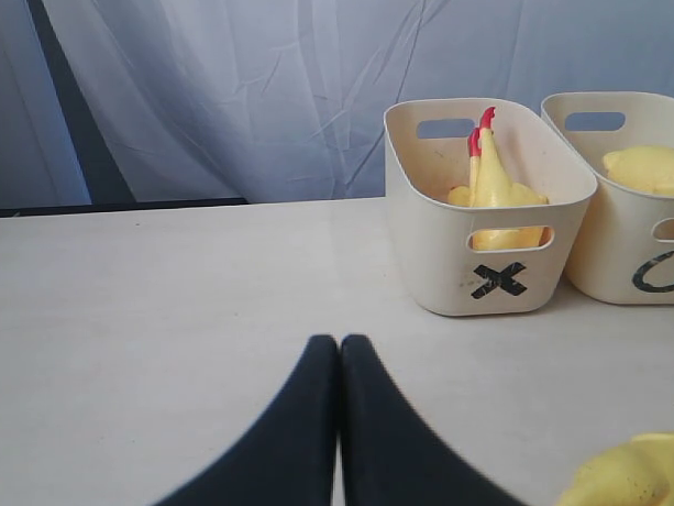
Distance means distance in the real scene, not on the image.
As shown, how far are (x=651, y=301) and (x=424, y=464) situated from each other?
59.9cm

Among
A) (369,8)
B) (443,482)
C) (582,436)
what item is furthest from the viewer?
(369,8)

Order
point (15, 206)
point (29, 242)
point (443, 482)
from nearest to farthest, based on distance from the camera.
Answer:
point (443, 482) < point (29, 242) < point (15, 206)

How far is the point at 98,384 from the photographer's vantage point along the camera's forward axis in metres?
0.50

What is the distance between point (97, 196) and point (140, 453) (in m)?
0.78

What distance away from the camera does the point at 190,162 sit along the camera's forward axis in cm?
97.6

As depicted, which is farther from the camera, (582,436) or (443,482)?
(582,436)

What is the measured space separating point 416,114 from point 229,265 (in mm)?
292

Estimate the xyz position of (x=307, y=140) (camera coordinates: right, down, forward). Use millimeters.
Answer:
(-48, -181, 860)

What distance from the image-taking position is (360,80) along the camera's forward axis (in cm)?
79.1

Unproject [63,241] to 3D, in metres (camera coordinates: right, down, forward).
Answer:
(-0.335, -0.015, 0.667)

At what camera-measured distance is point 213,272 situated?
2.044 feet

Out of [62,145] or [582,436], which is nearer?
[582,436]

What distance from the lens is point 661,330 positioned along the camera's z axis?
0.56 meters

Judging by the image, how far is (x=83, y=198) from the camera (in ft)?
3.63

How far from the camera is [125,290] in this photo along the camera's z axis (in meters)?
0.60

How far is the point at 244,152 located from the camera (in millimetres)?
888

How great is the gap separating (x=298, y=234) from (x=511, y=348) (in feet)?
0.94

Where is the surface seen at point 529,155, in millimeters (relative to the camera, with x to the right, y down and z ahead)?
(225, -114, 631)

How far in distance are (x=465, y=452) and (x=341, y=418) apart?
0.39 metres

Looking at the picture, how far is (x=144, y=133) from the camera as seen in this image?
0.93 meters

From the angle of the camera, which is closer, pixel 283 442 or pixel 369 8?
pixel 283 442

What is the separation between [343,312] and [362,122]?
0.38 metres
